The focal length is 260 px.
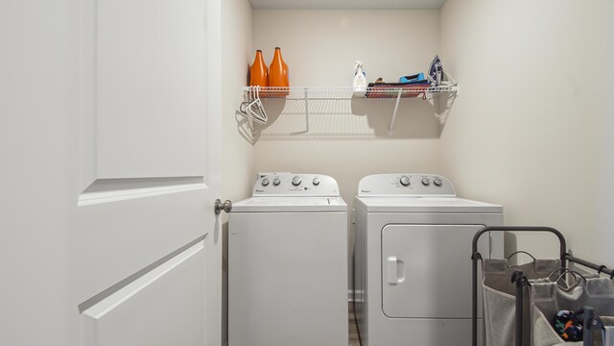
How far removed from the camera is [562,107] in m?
1.10

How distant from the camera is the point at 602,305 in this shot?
78 centimetres

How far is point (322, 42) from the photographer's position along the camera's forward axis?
7.39ft

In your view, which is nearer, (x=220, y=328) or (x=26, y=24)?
(x=26, y=24)

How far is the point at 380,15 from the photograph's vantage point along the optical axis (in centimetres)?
225

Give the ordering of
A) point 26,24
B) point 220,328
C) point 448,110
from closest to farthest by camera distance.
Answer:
point 26,24 < point 220,328 < point 448,110

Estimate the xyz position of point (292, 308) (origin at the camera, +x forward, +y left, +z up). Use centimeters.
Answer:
(138, 8, -73)

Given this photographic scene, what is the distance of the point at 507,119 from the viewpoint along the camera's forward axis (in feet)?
4.71

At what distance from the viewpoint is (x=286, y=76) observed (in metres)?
2.09

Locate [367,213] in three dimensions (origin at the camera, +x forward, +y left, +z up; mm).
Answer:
(1397, -332, -222)

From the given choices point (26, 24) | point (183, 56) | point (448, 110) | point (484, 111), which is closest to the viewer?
point (26, 24)

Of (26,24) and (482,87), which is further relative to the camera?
(482,87)

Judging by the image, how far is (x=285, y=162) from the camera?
7.45 feet

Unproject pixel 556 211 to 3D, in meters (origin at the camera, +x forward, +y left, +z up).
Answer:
(1.12, -1.09, -0.17)

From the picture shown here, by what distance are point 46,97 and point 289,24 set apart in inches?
87.6

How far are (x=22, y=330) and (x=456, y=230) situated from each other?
5.08 feet

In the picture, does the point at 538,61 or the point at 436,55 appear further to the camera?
the point at 436,55

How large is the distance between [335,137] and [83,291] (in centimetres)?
201

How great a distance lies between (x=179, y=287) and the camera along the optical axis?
2.50ft

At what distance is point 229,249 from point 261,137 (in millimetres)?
1131

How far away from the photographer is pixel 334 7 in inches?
87.3

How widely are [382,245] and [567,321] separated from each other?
718mm

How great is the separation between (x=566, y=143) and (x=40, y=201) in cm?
165
